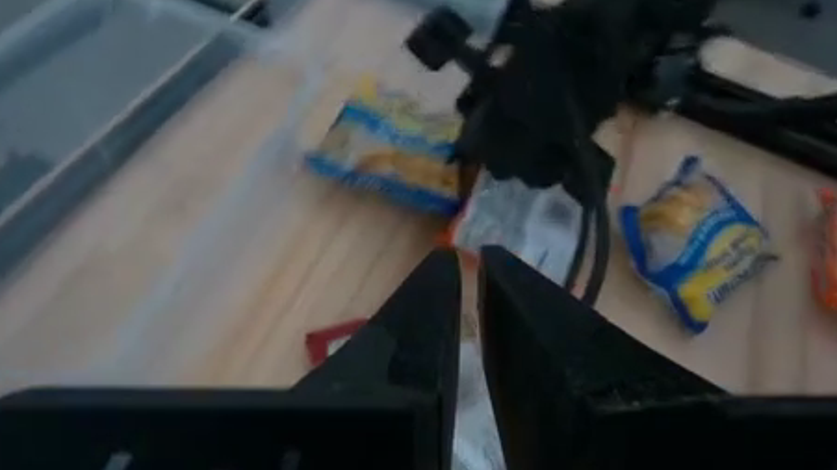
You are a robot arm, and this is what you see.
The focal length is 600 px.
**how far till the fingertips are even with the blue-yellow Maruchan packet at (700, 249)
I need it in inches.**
13

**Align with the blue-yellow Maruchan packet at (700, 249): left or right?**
right

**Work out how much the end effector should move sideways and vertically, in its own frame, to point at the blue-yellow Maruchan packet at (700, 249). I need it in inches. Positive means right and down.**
8, 7

